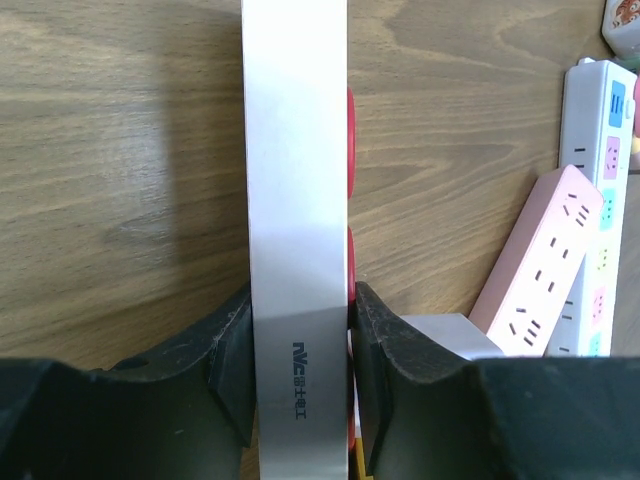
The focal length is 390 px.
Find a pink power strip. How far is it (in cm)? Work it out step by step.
Pixel: (518, 305)
Edge pixels: (506, 243), (575, 277)
Size in the image = √((575 - 506)² + (277 - 243)²) = 77 px
True size ≈ 4.9 cm
Depth = focal length × true size / size in the image = 390 × 4.9 / 77 = 24.8 cm
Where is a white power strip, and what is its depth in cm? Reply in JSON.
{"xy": [598, 109], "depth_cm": 29.5}
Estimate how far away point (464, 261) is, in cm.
24.8
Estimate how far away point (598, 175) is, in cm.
30.3
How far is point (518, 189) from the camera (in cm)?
28.4
